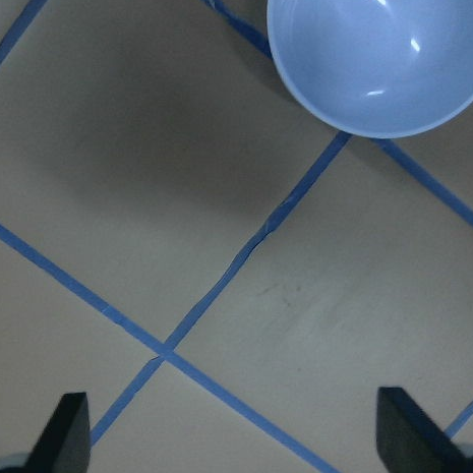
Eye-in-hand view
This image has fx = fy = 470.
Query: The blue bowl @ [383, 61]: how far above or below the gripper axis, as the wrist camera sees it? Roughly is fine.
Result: up 16 cm
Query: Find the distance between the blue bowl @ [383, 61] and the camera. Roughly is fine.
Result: about 33 cm
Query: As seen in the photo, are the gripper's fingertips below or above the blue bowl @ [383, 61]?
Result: below
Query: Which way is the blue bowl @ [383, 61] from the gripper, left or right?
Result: right
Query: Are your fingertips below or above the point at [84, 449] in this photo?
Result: above
